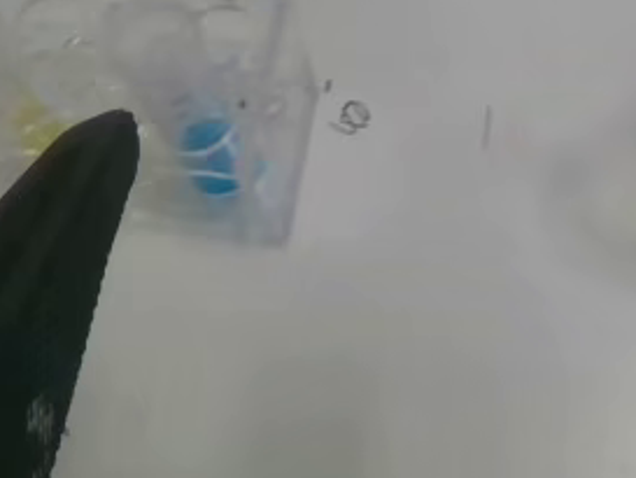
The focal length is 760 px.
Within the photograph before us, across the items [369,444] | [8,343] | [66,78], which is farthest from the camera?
[66,78]

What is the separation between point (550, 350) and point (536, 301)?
0.068 feet

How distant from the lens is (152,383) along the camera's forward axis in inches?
12.73

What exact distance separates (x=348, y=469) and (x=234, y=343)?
7.0 cm

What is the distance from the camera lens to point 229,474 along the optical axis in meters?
0.31

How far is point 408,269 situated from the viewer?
1.069ft

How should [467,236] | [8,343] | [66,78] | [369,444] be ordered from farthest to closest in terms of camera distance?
[66,78], [467,236], [369,444], [8,343]

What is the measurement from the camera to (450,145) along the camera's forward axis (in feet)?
1.13

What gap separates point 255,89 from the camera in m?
0.36

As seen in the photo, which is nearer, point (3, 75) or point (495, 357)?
point (495, 357)

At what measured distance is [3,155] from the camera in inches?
14.54

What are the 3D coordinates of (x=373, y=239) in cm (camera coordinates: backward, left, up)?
(-33.3, -2.5, 0.1)

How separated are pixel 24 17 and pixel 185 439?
0.766ft

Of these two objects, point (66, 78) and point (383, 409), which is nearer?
point (383, 409)

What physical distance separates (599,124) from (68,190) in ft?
0.96

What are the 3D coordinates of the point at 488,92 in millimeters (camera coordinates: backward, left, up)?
(-351, -81, 70)

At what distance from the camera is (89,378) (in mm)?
328

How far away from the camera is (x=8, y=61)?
0.37 metres

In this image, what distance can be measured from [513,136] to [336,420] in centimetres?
14.9

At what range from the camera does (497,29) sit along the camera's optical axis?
363 mm

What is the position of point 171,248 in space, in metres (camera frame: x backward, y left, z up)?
(-0.344, 0.065, -0.004)

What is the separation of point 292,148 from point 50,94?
4.55 inches
